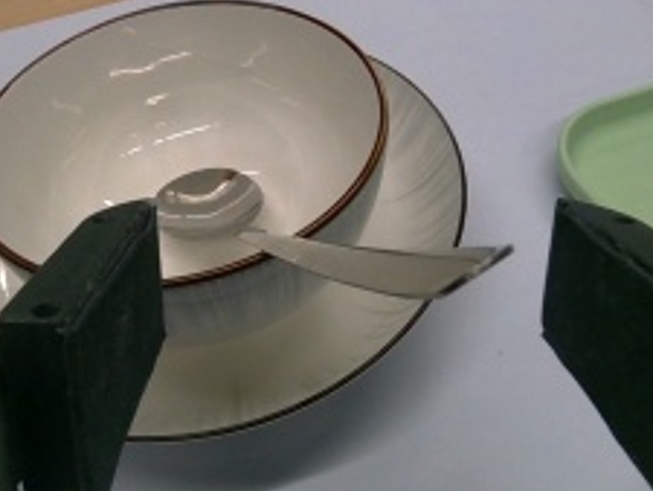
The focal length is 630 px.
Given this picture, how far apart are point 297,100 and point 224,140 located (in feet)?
0.097

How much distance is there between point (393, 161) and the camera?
233mm

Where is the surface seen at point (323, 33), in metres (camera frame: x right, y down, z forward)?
(-0.001, -0.065, 0.189)

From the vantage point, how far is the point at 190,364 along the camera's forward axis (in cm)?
19.3

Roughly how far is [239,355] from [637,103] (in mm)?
184

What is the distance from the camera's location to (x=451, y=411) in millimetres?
189

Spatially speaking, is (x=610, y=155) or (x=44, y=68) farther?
(x=610, y=155)

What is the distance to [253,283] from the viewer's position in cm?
14.1

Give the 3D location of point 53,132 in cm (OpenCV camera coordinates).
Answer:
(-8.5, -3.5, 19.0)

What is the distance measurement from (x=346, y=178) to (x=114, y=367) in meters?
0.121

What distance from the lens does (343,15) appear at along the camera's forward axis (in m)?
0.322

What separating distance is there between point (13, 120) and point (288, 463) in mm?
128

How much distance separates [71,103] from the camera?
0.194m

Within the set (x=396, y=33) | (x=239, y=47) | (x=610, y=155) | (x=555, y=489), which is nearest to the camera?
(x=555, y=489)

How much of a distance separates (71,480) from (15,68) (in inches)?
11.64

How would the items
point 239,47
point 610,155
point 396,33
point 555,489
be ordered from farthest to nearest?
point 396,33 > point 610,155 > point 239,47 > point 555,489

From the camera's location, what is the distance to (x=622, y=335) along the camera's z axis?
0.276ft

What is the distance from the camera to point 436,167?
21.3 centimetres

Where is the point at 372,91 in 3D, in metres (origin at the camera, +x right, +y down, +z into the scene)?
(0.013, -0.043, 0.173)

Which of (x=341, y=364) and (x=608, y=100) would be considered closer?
(x=341, y=364)

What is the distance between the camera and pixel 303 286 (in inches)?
6.08

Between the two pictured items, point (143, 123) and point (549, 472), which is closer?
point (549, 472)

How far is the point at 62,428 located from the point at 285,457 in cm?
12.1
